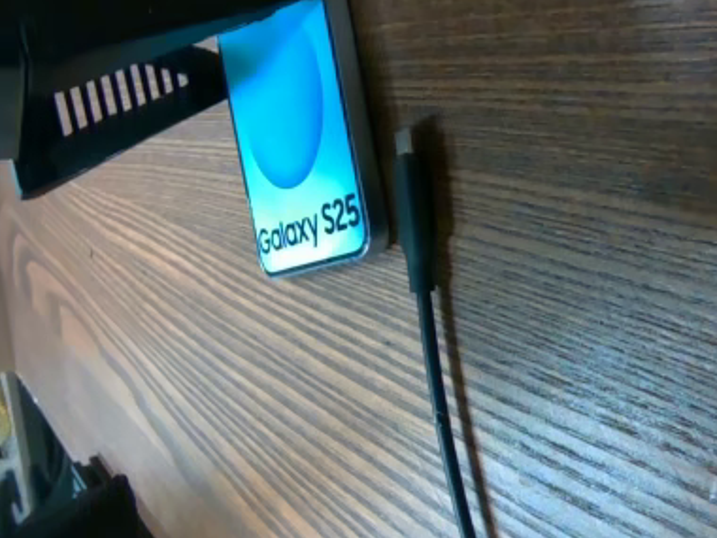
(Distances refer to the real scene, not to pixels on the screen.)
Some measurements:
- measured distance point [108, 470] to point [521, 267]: 46.7 centimeters
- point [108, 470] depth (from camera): 50.3 centimeters
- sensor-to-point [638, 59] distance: 10.4 centimeters
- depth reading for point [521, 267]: 13.2 centimeters
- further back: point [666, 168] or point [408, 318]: point [408, 318]
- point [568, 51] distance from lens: 11.5 centimeters
